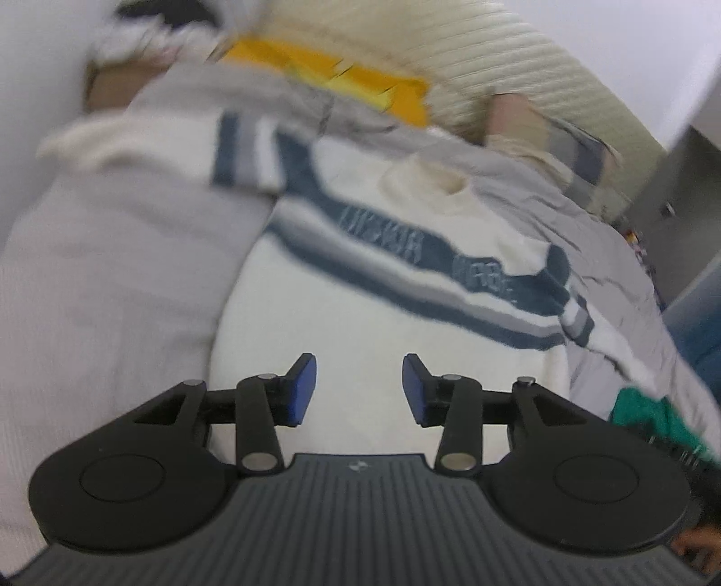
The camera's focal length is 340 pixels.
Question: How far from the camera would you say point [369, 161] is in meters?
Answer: 0.653

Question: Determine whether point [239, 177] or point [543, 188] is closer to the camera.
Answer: point [239, 177]

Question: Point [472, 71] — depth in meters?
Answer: 1.001

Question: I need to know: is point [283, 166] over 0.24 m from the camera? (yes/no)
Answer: yes

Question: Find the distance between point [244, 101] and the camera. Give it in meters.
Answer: 0.624

